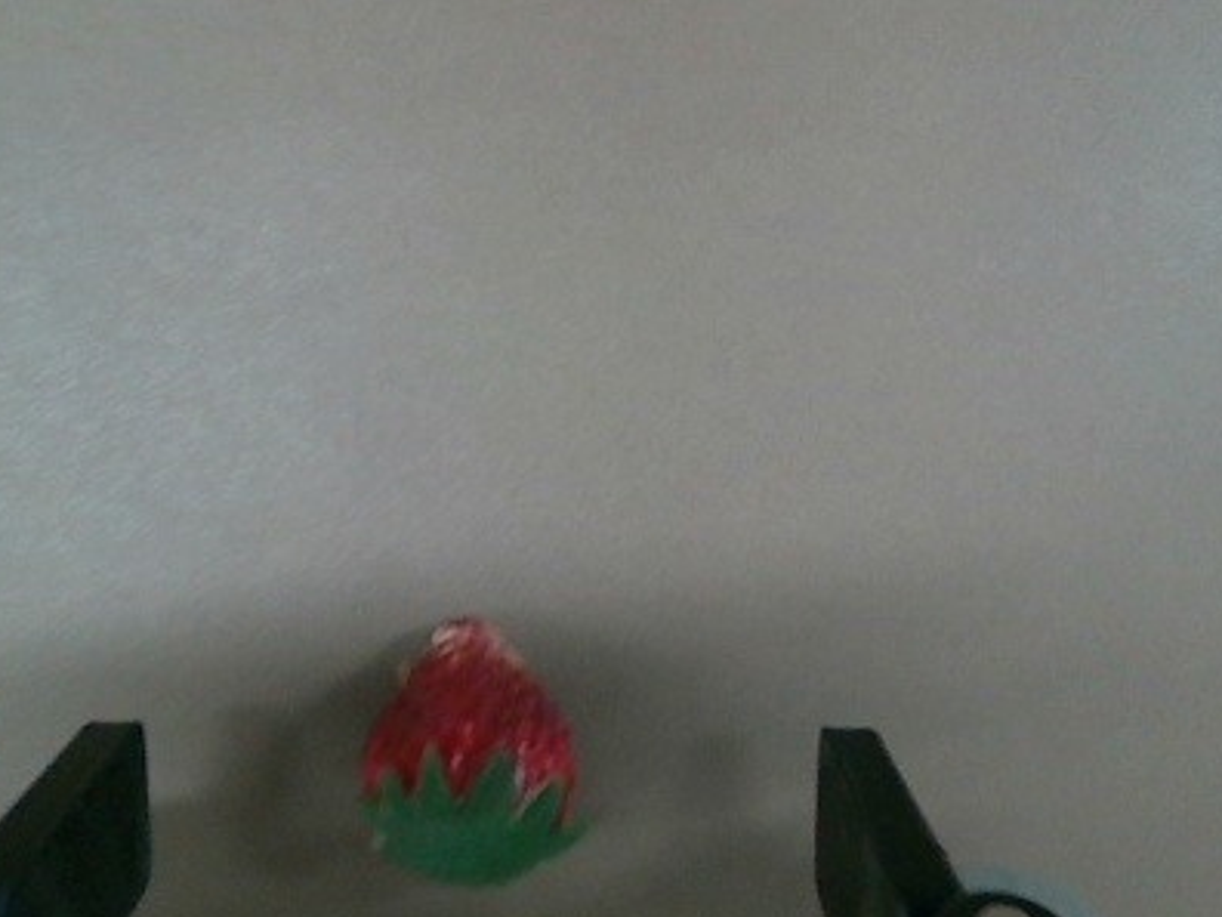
width (the strawberry) (cm): 3.0
distance camera to the strawberry (cm): 16.4
